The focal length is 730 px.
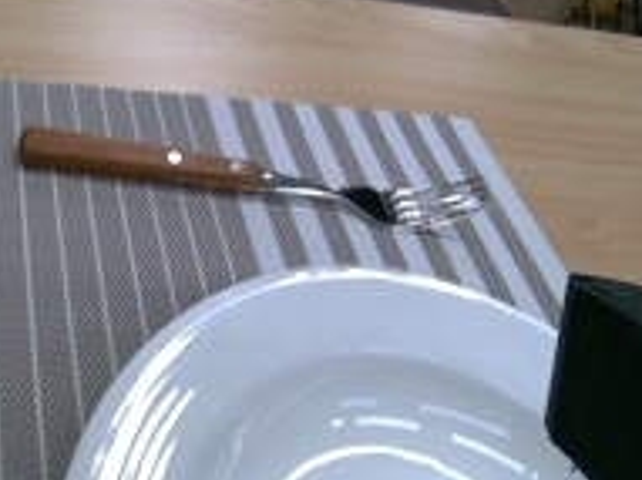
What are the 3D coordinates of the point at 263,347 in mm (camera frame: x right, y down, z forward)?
(-18, 33, 222)

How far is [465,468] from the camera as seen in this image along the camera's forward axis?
244 millimetres

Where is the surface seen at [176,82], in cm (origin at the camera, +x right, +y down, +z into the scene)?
(-7.0, -7.6, 35.0)

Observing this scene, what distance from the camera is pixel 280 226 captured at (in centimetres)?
30.7

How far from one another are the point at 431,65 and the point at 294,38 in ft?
0.279

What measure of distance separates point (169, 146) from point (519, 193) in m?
0.178

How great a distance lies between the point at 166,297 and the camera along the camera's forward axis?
261 mm

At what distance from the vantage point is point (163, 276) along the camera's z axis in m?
0.266

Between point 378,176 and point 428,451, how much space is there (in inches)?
5.82

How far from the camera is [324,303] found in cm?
23.8

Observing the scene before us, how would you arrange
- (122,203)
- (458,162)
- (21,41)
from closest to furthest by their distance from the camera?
(122,203) → (21,41) → (458,162)

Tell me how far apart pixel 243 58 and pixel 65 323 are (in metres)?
0.196

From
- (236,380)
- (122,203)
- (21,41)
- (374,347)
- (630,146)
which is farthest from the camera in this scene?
(630,146)

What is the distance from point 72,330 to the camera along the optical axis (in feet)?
0.777

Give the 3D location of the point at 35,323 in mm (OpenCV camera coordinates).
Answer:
(-96, 28, 233)

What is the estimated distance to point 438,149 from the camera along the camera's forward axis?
386 millimetres

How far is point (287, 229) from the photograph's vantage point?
306mm

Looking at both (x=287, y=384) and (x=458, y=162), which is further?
(x=458, y=162)

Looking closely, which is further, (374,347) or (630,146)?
(630,146)

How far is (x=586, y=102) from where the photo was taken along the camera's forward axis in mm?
478

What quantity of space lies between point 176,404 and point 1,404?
5.9 cm

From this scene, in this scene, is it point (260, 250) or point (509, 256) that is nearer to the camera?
point (260, 250)

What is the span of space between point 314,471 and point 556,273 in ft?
0.570
